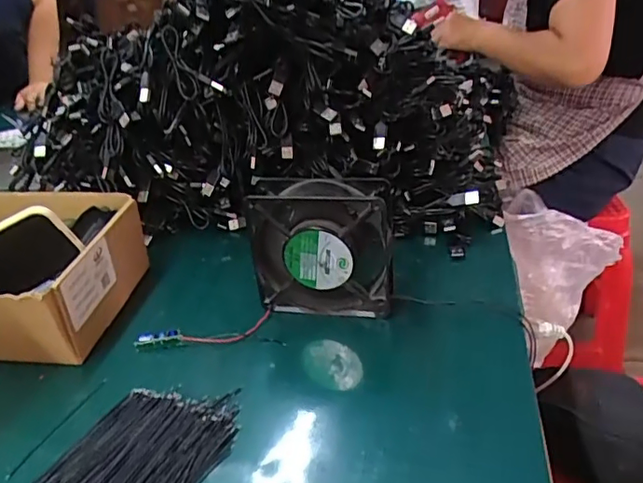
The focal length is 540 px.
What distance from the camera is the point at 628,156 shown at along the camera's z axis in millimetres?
1012

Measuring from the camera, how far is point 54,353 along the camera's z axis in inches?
17.97

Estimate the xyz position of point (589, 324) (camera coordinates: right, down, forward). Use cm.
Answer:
(74.9, 23.3, 150.4)

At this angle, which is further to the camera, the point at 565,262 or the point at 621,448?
the point at 565,262

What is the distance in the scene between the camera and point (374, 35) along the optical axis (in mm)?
529

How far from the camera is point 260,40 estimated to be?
0.527m

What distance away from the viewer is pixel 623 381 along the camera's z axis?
0.594 m

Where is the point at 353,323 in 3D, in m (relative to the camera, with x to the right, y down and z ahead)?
(0.029, 0.075, 0.491)

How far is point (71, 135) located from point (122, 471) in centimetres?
39.5

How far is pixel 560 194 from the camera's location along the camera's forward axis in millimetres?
1020

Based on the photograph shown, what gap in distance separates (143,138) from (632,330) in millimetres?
1268

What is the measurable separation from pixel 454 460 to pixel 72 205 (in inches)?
17.41

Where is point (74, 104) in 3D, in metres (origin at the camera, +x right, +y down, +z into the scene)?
(-0.270, -0.149, 0.586)

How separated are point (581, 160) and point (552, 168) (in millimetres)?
53

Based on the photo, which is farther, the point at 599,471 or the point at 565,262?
the point at 565,262

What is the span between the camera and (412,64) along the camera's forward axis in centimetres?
57.6

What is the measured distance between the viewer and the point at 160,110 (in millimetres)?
565

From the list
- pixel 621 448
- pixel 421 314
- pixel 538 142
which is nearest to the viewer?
pixel 421 314

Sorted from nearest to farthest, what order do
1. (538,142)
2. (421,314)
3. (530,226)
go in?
(421,314) < (530,226) < (538,142)

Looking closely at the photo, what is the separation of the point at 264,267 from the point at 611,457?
0.379 metres

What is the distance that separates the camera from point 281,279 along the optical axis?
48.3 cm

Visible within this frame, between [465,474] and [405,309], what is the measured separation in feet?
0.523

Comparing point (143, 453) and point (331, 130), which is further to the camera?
point (331, 130)
